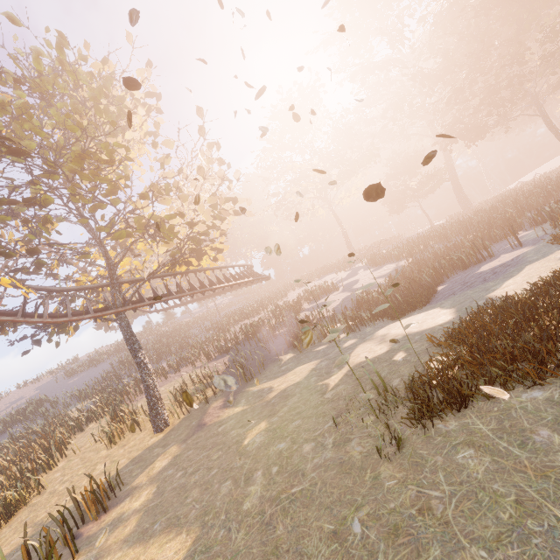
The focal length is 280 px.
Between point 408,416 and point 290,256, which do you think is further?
point 290,256

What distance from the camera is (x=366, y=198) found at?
398cm

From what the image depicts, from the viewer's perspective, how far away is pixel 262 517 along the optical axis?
4.64m

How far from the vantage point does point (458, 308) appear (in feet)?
31.7

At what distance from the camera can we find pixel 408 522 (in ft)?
10.9

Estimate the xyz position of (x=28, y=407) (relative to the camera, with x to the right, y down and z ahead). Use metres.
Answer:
(-30.10, 15.23, 33.50)

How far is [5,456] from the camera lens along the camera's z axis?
1888cm

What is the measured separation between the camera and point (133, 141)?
18.4 meters

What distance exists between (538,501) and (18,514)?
60.8ft

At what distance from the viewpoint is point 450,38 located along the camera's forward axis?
39.8 m

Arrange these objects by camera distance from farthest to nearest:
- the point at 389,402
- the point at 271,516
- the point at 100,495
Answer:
the point at 100,495 > the point at 389,402 > the point at 271,516

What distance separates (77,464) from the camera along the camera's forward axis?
14.5 meters

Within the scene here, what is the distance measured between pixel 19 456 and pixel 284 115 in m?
44.5

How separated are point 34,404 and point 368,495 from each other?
42.9m

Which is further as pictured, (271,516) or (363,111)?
(363,111)

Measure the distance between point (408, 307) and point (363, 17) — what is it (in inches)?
1941

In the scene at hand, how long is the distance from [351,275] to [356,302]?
12510mm

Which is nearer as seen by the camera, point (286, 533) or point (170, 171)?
point (286, 533)

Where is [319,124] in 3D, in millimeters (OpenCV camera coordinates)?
(6034, -23540, 42438)

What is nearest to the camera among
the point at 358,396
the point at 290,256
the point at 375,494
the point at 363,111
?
the point at 375,494

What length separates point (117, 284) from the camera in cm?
1542

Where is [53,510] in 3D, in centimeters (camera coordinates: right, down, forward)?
(-882, 899, 1091)

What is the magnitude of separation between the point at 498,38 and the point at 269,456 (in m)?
48.3
